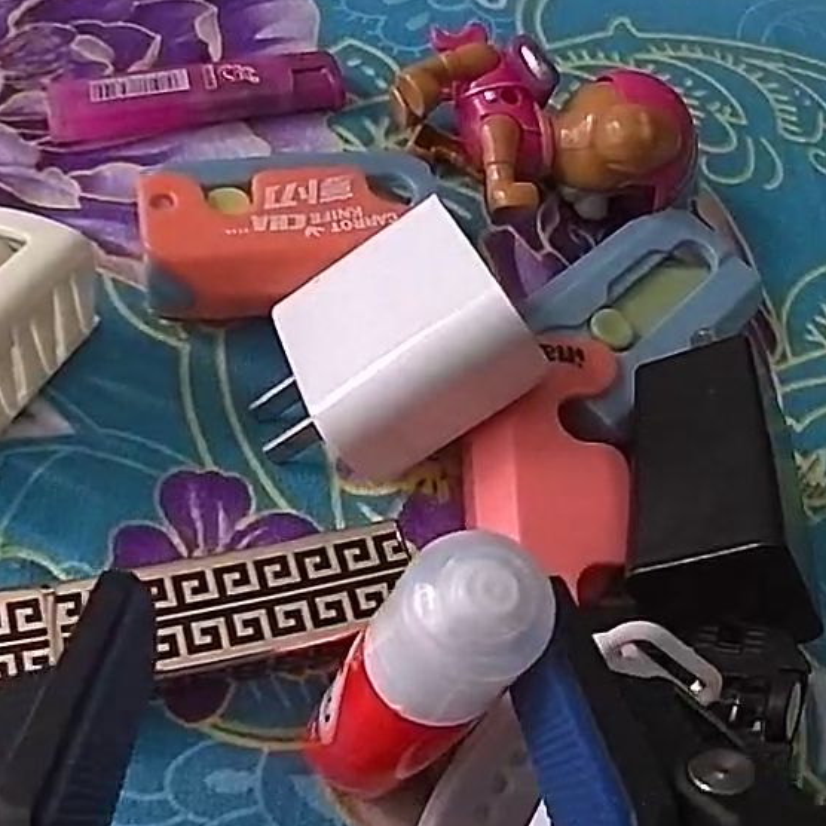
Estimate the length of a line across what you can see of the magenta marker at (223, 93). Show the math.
Real span ≈ 8.1 cm
Endpoints: (48, 115), (344, 79)
Span in the image = √((344 − 48)² + (115 − 79)²) = 298 px
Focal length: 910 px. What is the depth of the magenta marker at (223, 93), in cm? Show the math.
Depth = focal length × real span / span in the image = 910 × 8.1 / 298 = 24.7 cm
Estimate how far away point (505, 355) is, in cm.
16.3
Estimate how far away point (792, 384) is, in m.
0.213
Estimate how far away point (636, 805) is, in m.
0.072
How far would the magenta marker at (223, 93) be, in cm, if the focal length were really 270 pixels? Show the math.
Depth = focal length × real span / span in the image = 270 × 8.1 / 298 = 7.3 cm
